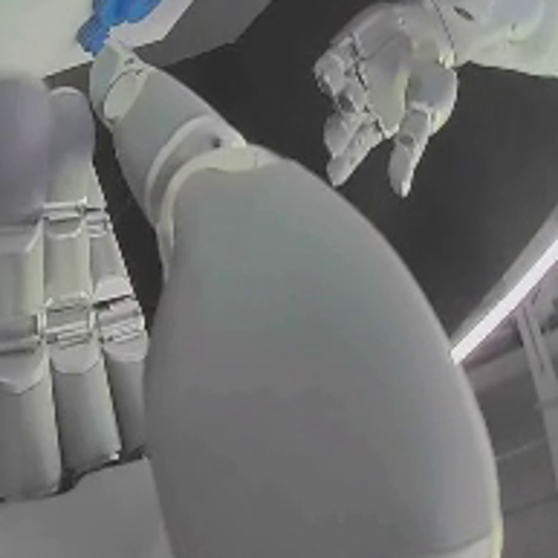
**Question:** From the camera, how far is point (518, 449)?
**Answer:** 96.9 in

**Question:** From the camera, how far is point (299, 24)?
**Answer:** 29.0 in

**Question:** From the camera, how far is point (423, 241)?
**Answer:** 45.9 in

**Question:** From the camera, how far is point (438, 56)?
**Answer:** 11.5 in

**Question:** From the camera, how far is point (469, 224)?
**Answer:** 45.6 in

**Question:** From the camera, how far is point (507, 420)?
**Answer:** 99.2 in

